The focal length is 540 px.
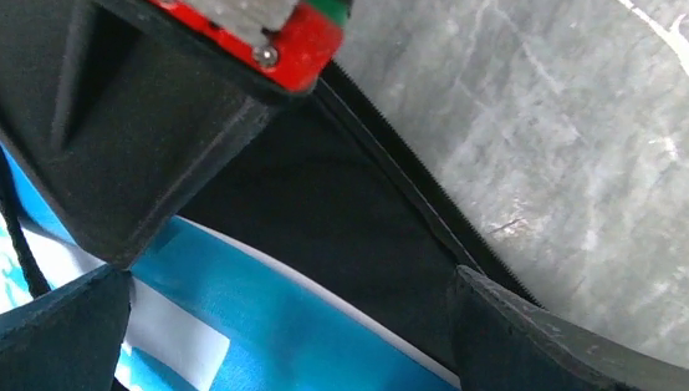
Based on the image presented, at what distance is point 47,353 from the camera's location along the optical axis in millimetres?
97

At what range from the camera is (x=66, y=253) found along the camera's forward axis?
14.8 cm

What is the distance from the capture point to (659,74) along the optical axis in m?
0.24

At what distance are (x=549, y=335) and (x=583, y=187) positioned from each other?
173mm

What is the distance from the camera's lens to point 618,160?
0.806 ft

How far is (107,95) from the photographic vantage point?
0.272 ft

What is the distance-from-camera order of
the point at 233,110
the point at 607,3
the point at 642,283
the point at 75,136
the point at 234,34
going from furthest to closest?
the point at 642,283, the point at 607,3, the point at 75,136, the point at 233,110, the point at 234,34

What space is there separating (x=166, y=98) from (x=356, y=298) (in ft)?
0.62

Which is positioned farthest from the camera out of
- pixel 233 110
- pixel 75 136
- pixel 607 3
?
pixel 607 3

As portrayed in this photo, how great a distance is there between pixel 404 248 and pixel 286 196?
0.200 ft

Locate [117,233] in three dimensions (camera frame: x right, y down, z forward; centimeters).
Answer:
(-4.7, 0.8, 10.8)

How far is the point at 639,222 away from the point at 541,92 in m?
0.07

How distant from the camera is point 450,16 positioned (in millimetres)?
240

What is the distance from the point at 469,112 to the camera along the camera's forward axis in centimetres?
24.8

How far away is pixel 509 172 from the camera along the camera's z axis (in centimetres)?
25.2

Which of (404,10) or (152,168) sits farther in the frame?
(404,10)

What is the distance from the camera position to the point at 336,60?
0.25m

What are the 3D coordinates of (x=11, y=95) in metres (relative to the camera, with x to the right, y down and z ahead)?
(-0.056, -0.017, 0.087)

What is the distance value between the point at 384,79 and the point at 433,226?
72 millimetres

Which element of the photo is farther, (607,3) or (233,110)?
(607,3)

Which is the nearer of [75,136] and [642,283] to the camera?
[75,136]

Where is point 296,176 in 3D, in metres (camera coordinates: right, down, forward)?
(-0.023, -0.009, 0.249)

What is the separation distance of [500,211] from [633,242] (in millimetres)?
61
